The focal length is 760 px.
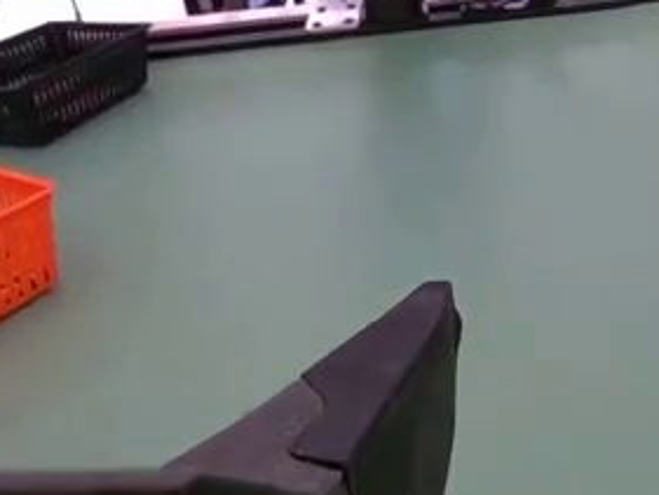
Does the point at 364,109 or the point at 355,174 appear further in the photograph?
the point at 364,109

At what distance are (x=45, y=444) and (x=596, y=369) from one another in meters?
0.233

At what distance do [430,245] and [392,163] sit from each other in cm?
10.8

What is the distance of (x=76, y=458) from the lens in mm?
338

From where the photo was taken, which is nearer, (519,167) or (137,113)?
(519,167)

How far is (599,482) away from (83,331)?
265 millimetres

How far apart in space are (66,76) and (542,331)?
0.463 metres

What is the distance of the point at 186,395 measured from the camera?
0.362 m

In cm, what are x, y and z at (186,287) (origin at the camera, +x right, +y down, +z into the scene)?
(-7.4, 2.1, 44.2)

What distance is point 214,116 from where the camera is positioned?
25.74 inches

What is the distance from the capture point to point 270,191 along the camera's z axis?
52.4cm

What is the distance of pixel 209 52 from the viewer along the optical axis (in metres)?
0.800

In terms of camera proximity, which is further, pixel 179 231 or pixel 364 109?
pixel 364 109

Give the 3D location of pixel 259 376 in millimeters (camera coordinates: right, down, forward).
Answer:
(-29, 58, 366)

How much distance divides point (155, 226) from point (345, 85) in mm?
243

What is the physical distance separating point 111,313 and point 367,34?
449 millimetres

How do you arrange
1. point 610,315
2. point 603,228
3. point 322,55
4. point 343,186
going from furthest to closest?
1. point 322,55
2. point 343,186
3. point 603,228
4. point 610,315

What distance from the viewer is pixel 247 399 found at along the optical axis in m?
0.352

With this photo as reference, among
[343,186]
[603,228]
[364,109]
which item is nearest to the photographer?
[603,228]

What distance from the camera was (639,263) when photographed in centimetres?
39.3

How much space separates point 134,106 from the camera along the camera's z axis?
697 millimetres

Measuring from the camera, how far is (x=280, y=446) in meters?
0.065

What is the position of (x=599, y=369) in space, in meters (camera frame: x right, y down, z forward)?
(0.121, 0.056, 0.330)
